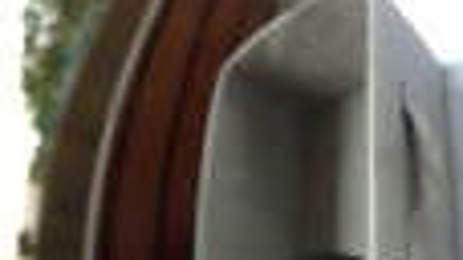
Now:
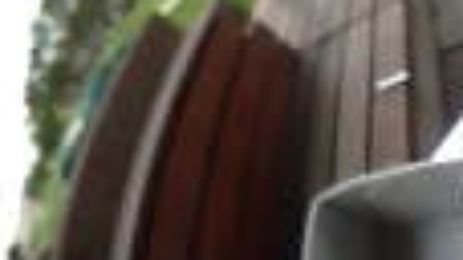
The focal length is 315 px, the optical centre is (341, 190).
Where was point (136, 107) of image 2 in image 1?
[111, 56]
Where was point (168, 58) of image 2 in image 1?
[143, 6]
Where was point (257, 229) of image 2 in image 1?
hidden
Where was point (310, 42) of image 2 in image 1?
out of view
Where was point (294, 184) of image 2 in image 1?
hidden
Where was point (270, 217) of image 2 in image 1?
hidden
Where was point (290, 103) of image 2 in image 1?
hidden
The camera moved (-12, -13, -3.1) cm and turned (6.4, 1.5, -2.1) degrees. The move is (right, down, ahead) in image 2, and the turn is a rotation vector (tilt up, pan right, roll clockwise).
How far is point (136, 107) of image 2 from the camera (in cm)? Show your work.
In image 1: (111, 56)
Lens distortion: too large to triangulate
Depth by eye ≈ 110.1 cm
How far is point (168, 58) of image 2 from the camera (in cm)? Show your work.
In image 1: (143, 6)
Lens distortion: too large to triangulate
Depth by eye ≈ 123.5 cm
